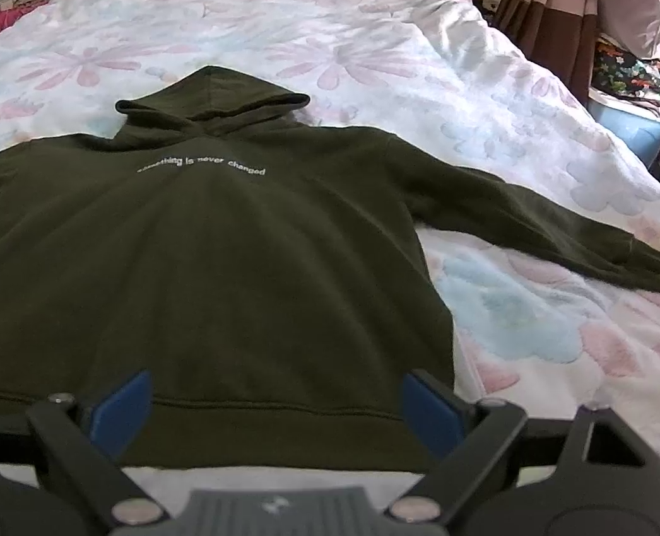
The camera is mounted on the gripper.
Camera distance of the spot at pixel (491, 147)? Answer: The depth of the spot at pixel (491, 147) is 78 centimeters.
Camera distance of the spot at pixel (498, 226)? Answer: The depth of the spot at pixel (498, 226) is 60 centimeters.
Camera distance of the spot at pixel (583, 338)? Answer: The depth of the spot at pixel (583, 338) is 45 centimeters.
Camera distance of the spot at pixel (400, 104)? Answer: The depth of the spot at pixel (400, 104) is 87 centimeters.
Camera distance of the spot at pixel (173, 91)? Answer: The depth of the spot at pixel (173, 91) is 82 centimeters.
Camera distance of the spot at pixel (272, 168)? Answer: The depth of the spot at pixel (272, 168) is 66 centimeters.
